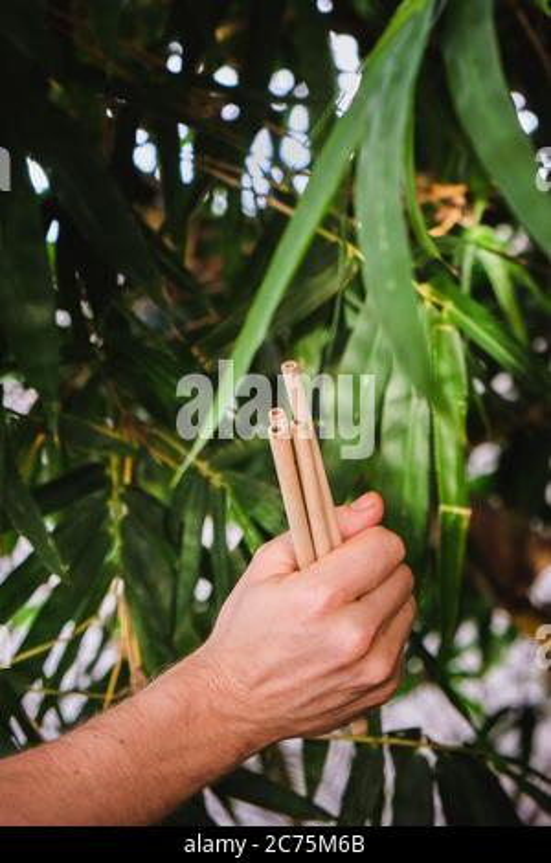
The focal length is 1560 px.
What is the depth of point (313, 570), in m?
0.81
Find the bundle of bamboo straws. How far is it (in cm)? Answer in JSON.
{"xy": [305, 481], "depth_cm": 78.8}
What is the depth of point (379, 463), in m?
1.11
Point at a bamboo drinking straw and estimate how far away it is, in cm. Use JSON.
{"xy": [314, 478], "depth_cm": 78.7}
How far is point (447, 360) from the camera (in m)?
1.11
